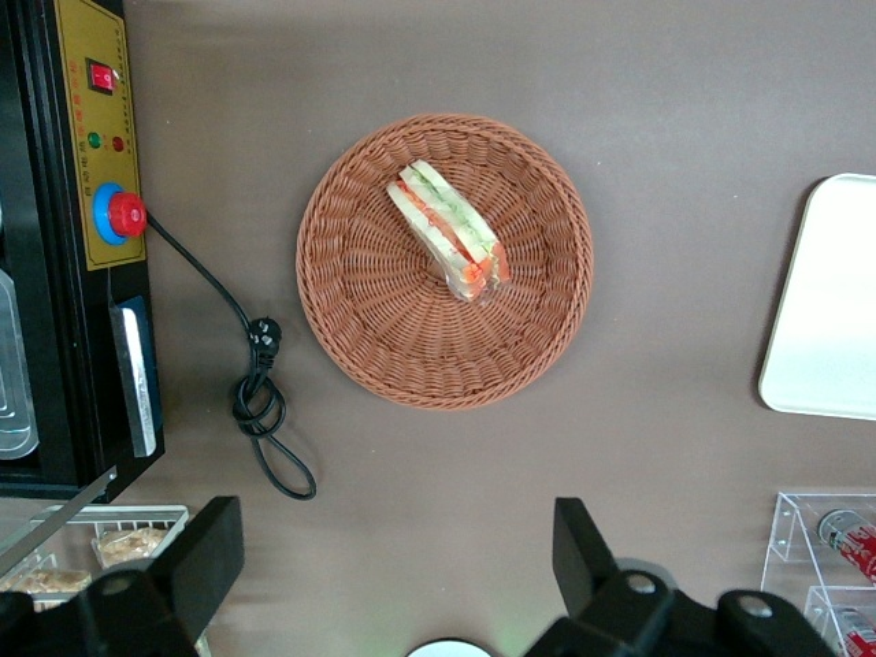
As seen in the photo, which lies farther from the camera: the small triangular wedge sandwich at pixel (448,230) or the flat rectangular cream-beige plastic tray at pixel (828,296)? The flat rectangular cream-beige plastic tray
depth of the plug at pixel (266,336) 571mm
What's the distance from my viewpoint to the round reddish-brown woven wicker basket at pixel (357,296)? 573mm
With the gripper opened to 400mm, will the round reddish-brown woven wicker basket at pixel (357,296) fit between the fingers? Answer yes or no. Yes
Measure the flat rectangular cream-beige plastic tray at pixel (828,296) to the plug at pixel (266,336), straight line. 612mm
